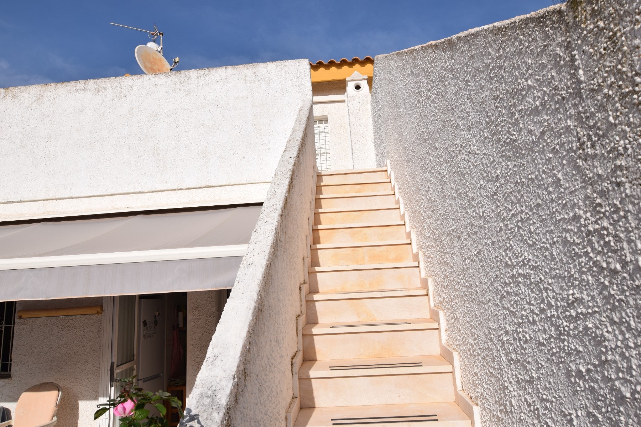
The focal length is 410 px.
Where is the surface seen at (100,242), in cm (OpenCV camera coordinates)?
(-343, 46, 634)

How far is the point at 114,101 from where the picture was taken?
8930 mm

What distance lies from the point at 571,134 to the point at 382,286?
13.3ft

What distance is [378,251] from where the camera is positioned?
645 centimetres

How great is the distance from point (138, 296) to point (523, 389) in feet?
29.4

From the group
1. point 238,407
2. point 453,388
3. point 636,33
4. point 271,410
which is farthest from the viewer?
point 453,388

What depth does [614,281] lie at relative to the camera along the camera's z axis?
183 centimetres

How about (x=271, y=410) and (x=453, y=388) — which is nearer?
(x=271, y=410)

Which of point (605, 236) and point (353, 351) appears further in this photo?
point (353, 351)

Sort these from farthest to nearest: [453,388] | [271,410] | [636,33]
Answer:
[453,388] > [271,410] > [636,33]

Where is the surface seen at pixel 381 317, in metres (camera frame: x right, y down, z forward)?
(0.80, 1.37, 5.36)

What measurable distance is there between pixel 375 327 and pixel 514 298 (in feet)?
7.76

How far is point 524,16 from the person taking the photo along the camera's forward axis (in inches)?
96.2

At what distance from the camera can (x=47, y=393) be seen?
26.1 feet

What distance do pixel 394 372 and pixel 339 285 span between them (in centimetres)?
181

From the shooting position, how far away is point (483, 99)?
313 cm

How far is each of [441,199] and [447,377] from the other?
194 cm

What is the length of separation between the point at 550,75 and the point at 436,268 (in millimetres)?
3186

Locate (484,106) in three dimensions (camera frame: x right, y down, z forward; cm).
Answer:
(126, -82, 312)

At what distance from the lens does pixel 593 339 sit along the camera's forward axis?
200cm

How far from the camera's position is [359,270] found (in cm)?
597

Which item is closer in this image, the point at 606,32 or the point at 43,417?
the point at 606,32

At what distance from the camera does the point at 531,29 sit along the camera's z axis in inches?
93.7
